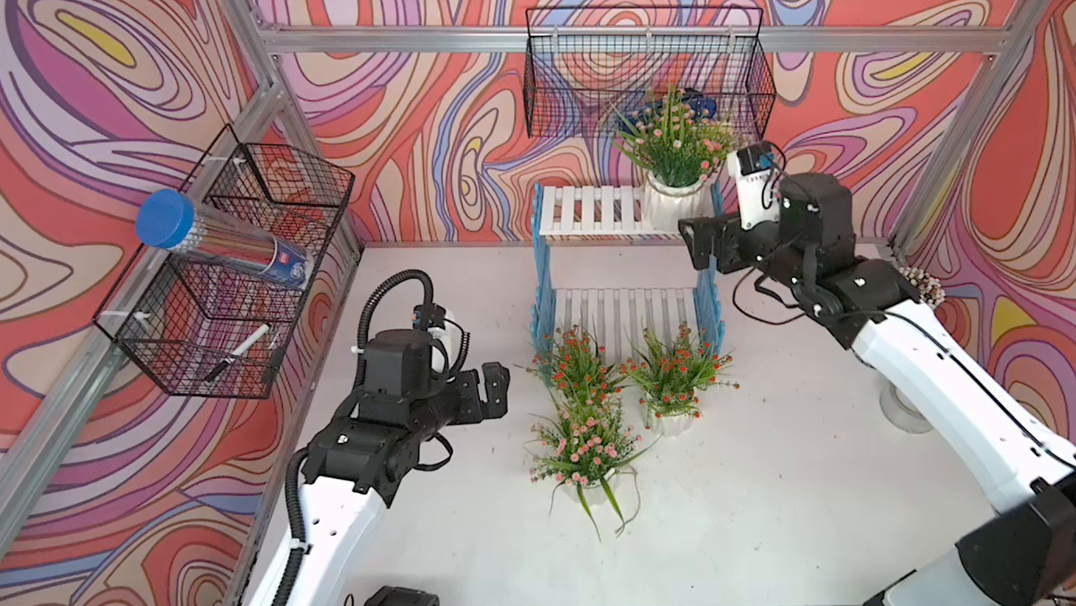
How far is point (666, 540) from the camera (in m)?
0.85
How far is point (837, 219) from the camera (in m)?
0.55
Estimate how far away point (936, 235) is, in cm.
114.6
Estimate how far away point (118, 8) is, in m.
0.66
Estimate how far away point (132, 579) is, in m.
0.68
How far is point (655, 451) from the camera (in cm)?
92.8
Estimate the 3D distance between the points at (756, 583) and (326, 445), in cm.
63.0
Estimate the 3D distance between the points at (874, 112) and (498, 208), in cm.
74.6
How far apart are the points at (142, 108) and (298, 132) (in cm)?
32.9
